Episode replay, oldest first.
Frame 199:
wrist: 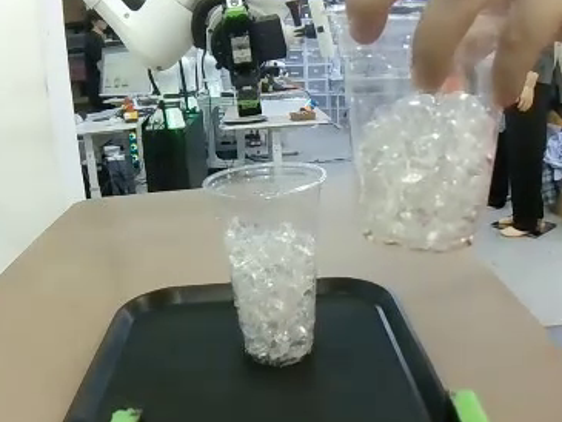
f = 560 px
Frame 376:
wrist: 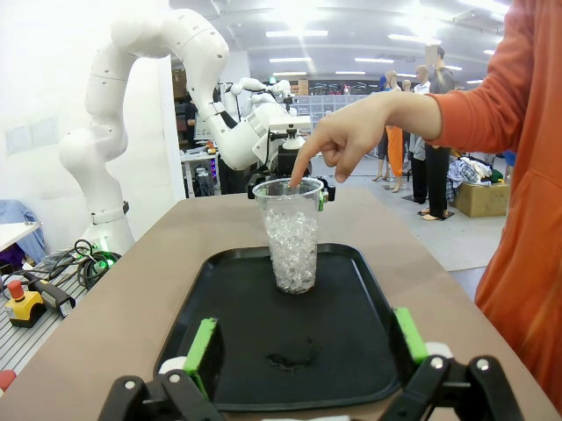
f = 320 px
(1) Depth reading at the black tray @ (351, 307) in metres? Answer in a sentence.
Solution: The scene depth at the black tray @ (351, 307) is 0.37 m.
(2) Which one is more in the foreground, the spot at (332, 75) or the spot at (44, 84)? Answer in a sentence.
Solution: The spot at (332, 75) and the spot at (44, 84) differ in depth, and the closer of them is the spot at (44, 84).
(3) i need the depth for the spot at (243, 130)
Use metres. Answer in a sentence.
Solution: The distance from the camera to the spot at (243, 130) is 0.65 m.
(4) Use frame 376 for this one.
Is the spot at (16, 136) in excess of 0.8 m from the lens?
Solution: yes
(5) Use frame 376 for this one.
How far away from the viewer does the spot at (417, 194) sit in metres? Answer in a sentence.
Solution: The depth of the spot at (417, 194) is 3.49 m.
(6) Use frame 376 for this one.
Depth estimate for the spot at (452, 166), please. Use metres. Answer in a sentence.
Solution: Relative to the camera, the spot at (452, 166) sits at a depth of 3.23 m.
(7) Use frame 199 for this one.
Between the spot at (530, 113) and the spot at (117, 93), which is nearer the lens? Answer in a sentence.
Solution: Of the spot at (117, 93) and the spot at (530, 113), the shallower in depth is the spot at (530, 113).
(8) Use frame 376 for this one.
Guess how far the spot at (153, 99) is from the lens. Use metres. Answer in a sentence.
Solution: The scene depth at the spot at (153, 99) is 1.67 m.
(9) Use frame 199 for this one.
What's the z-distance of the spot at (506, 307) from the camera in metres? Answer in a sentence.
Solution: In camera coordinates, the spot at (506, 307) has a depth of 0.47 m.
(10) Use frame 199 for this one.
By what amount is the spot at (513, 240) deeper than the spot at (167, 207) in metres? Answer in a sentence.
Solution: Measured from the camera, the spot at (513, 240) sits behind the spot at (167, 207) by 2.09 m.
